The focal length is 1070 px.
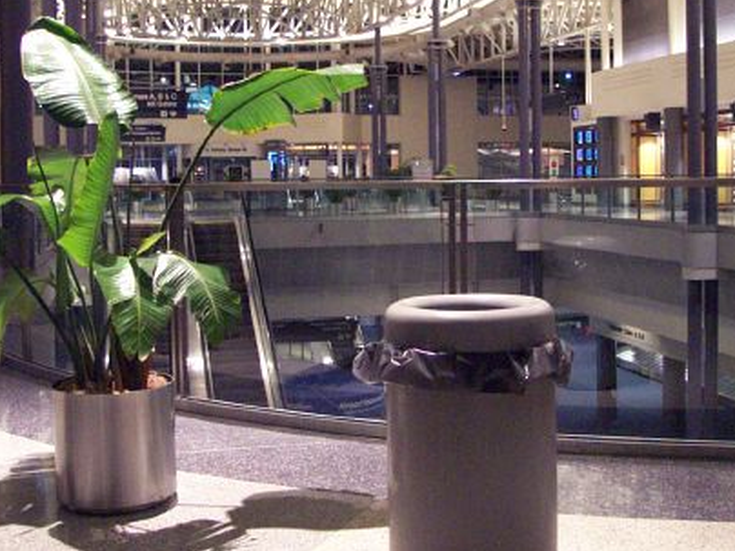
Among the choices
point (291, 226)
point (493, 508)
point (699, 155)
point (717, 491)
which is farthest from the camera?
point (699, 155)

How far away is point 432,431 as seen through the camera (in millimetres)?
3610

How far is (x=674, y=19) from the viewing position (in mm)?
37352

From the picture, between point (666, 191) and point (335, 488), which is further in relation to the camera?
point (666, 191)

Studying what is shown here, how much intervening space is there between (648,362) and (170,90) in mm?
30293

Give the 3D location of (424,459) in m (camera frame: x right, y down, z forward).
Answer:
(0.19, 0.62, 3.61)

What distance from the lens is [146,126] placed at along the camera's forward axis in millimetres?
32602

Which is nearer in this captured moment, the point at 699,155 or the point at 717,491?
the point at 717,491

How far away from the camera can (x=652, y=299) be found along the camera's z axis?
21.6ft

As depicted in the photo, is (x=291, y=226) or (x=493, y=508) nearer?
(x=493, y=508)

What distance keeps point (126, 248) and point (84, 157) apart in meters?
0.71

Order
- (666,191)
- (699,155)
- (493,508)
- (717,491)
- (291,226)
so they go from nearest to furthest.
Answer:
(493,508) → (717,491) → (666,191) → (291,226) → (699,155)

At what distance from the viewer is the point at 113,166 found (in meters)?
4.68

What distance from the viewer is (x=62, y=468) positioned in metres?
4.88

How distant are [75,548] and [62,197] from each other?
2.02m

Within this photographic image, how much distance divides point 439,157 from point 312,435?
37.7 metres

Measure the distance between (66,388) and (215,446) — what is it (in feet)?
3.68

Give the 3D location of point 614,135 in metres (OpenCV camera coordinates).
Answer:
(9.87, -5.61, 42.33)

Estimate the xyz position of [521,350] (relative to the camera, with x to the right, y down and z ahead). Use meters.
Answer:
(0.52, 0.25, 3.63)

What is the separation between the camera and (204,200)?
690 cm

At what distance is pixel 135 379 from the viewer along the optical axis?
514 cm

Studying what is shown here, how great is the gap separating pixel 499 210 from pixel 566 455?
58.4 inches

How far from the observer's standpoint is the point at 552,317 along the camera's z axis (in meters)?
3.76
